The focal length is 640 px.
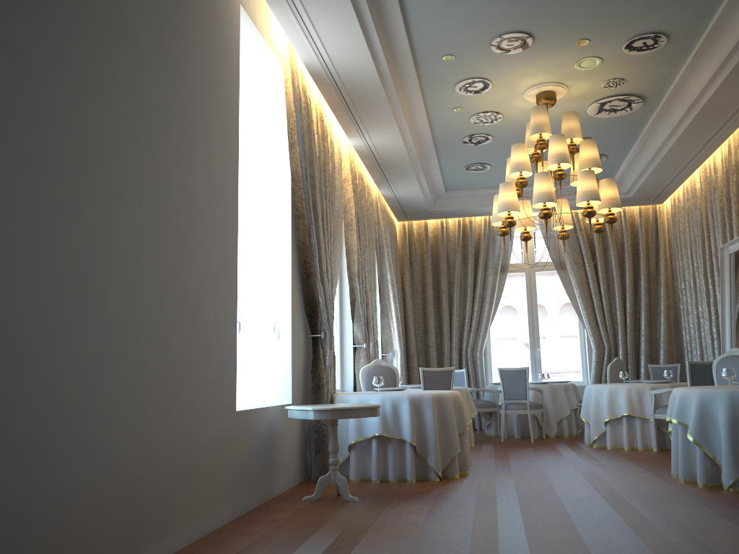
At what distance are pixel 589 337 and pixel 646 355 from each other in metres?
1.04

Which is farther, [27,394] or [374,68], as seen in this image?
[374,68]

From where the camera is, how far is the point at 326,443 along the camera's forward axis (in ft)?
20.5

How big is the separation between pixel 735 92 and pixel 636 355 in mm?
5815

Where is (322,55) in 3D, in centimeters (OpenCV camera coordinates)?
(-45, -213, 614)

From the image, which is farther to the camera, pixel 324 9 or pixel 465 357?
pixel 465 357

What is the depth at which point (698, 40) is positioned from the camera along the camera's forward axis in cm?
653

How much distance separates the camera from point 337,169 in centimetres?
814

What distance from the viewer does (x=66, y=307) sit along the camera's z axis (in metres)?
2.89

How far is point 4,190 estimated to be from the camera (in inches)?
101

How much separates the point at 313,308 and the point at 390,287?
14.7 ft

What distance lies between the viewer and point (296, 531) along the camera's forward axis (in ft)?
13.8

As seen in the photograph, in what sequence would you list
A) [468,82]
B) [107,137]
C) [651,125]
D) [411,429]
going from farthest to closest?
[651,125]
[468,82]
[411,429]
[107,137]

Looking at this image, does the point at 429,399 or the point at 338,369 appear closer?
the point at 429,399

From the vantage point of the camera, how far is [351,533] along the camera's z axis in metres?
4.12

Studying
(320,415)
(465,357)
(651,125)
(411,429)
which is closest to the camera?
(320,415)

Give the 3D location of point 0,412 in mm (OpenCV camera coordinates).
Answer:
(-1427, 523, 2474)

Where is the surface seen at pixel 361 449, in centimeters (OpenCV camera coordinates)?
(-7, 169, 627)

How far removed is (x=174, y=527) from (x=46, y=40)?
2702mm

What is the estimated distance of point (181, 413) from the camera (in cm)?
392

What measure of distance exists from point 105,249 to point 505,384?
753 centimetres

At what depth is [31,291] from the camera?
8.79ft

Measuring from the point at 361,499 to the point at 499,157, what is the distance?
20.6ft
